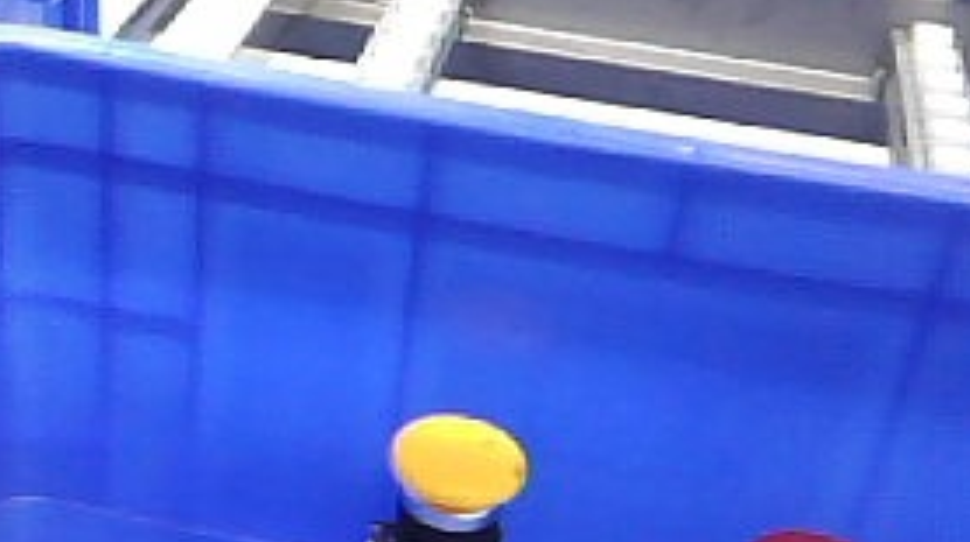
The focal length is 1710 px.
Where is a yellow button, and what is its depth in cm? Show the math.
Location: (456, 466)
Endpoints: (393, 463), (527, 463)
Size in the image = 527 - 393 = 134 px
Real size ~ 3.6 cm
Distance from the camera = focal length * real size / size in the image = 1710 * 3.6 / 134 = 45.9 cm
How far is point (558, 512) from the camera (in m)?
0.501
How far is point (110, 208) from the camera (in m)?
0.480
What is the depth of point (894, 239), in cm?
43.1
